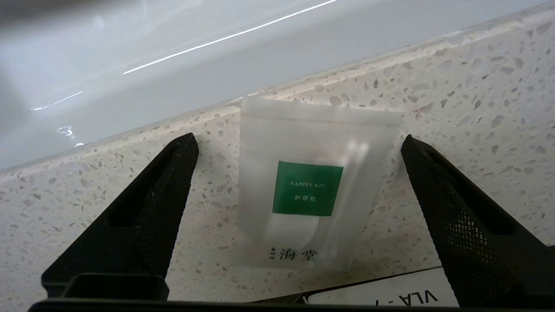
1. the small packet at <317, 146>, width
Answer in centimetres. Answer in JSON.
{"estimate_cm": 6.8}
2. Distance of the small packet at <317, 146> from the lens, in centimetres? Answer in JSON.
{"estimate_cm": 12.6}
